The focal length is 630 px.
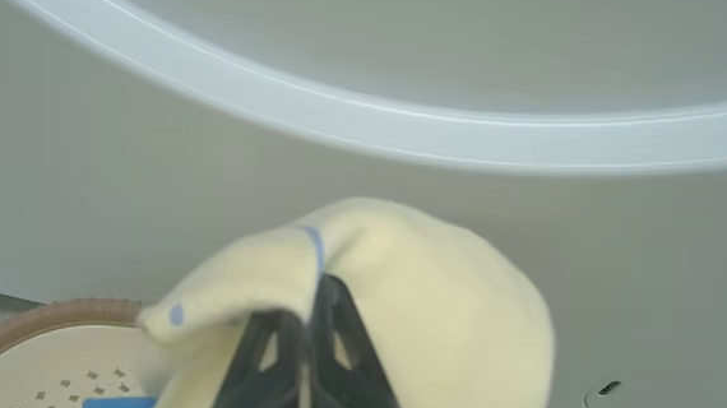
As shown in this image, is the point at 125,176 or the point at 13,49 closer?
the point at 13,49

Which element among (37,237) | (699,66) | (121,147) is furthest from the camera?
(37,237)

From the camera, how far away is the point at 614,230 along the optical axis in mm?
244

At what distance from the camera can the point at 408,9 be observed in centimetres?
20.7

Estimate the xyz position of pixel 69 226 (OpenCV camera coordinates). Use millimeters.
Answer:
(-151, 12, 305)

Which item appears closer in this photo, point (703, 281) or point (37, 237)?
point (703, 281)

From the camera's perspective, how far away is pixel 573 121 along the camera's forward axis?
22.7 centimetres

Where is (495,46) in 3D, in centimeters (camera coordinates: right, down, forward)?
(4.2, -5.2, 21.2)

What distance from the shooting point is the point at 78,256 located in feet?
1.079

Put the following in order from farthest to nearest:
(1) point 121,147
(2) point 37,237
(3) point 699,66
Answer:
(2) point 37,237 > (1) point 121,147 > (3) point 699,66

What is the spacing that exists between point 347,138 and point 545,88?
2.79 inches

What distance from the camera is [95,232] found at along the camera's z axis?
0.307 m

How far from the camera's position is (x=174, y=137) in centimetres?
24.2

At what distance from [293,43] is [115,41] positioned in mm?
64

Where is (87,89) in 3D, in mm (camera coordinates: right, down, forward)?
(-106, -44, 229)

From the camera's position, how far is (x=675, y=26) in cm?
19.8

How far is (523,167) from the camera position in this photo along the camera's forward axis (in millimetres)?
230

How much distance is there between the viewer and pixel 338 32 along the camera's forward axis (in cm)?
21.6

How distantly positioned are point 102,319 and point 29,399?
60mm

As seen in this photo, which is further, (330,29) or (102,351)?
(102,351)

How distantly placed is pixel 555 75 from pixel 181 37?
5.19 inches

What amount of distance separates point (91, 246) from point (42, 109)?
100 millimetres

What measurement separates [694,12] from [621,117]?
4.2 centimetres
